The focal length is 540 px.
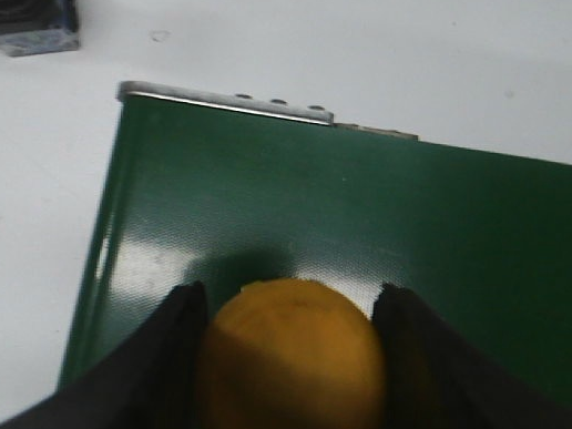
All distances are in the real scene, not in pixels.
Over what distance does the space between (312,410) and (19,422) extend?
53 millimetres

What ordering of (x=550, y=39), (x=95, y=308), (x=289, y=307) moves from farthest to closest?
1. (x=550, y=39)
2. (x=95, y=308)
3. (x=289, y=307)

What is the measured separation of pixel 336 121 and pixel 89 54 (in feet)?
0.416

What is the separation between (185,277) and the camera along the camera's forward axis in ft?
0.622

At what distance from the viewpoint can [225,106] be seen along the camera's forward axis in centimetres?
19.7

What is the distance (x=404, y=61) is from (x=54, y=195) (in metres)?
0.184

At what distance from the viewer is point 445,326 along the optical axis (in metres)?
0.103

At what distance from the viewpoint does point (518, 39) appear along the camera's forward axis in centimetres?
28.1

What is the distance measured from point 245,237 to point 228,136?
0.037 metres

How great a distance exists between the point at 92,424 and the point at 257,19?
242 mm

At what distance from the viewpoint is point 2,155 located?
10.23 inches

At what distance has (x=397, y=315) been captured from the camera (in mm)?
111

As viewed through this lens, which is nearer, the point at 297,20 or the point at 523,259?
the point at 523,259

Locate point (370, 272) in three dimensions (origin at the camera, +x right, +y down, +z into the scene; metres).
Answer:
(0.030, 0.020, 0.193)

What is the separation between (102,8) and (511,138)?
216 millimetres

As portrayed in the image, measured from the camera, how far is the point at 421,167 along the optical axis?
19.9 centimetres

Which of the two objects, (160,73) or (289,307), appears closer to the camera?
(289,307)

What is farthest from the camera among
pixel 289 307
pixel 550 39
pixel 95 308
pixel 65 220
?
pixel 550 39

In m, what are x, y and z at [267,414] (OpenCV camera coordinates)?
(-0.003, 0.038, 0.104)

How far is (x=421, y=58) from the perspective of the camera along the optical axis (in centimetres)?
27.7

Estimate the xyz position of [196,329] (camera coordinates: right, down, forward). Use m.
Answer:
(-0.019, 0.025, 0.119)

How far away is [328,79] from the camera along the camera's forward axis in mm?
273
